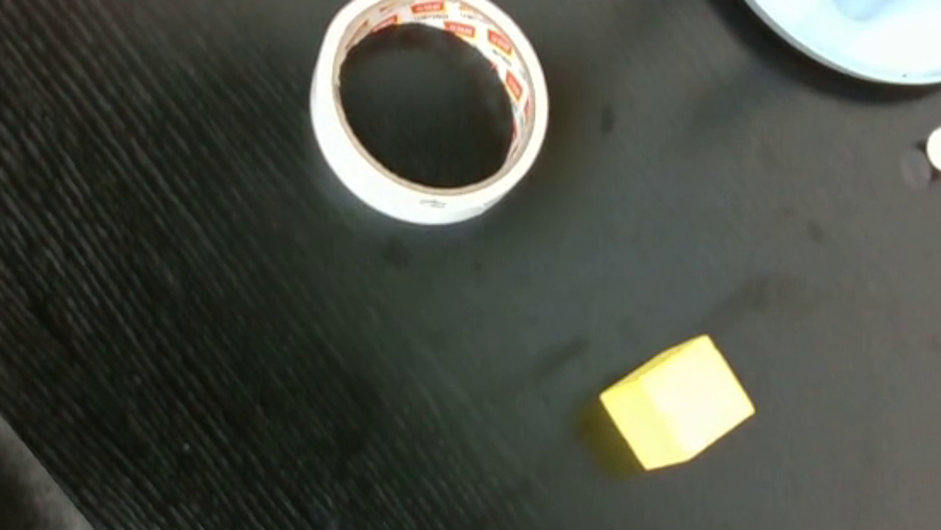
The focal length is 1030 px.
<question>Quick one: is the yellow cube under 0.11 m wide?
[A] Yes [B] No</question>
<answer>A</answer>
<question>Say the depth of the yellow cube.
[A] 0.386 m [B] 0.187 m [C] 0.795 m</question>
<answer>A</answer>
<question>Judging by the image, how wide do you think the tape roll near [340, 147] is?
[A] 0.423 m [B] 0.095 m [C] 0.045 m [D] 0.200 m</question>
<answer>B</answer>
<question>Give me the depth of the tape roll near [340, 147].
[A] 0.812 m [B] 0.387 m [C] 0.185 m</question>
<answer>B</answer>
<question>Find the real distance, not the image one, between the tape roll near [340, 147] and the yellow cube near [684, 397].
[A] 0.261 m [B] 0.428 m [C] 0.160 m</question>
<answer>C</answer>
